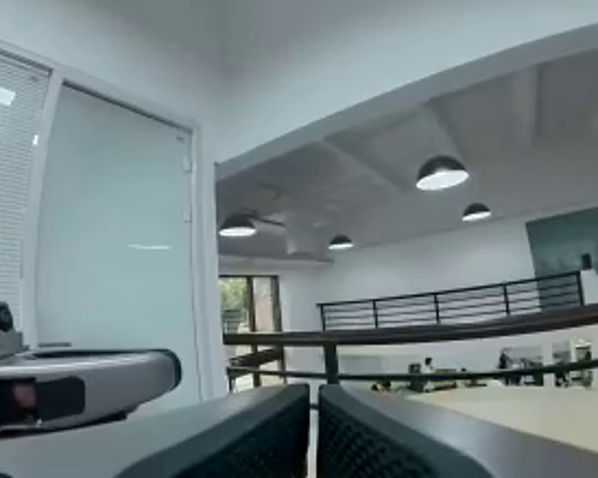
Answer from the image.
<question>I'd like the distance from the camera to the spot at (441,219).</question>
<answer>263.4 in.</answer>
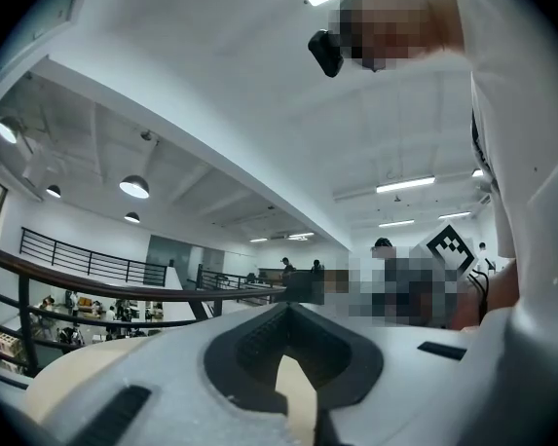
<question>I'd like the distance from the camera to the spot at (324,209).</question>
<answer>138.1 in.</answer>
